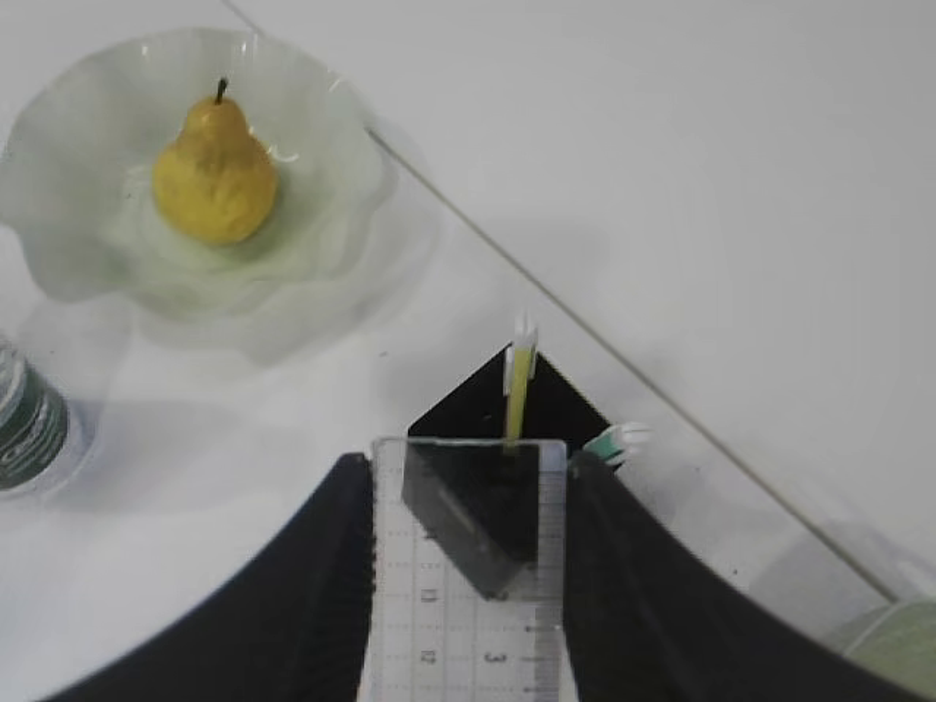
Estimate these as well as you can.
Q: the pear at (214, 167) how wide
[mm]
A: 72mm
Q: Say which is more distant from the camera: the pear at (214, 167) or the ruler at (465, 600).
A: The pear
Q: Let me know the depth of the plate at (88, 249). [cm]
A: 44.1cm
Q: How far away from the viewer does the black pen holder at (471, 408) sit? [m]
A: 0.344m
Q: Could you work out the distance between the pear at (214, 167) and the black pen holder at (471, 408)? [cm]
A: 21.2cm
